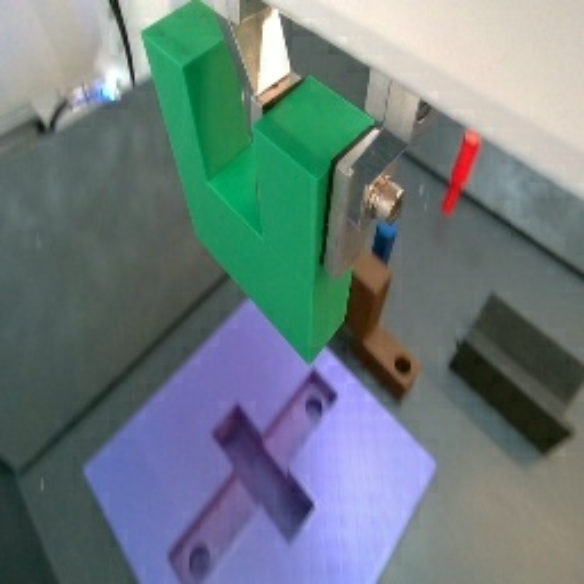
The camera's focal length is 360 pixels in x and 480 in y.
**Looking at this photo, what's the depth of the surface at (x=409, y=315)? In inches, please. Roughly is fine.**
19 in

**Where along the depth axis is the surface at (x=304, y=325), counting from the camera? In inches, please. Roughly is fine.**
7 in

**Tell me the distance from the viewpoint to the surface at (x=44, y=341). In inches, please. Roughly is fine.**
15 in

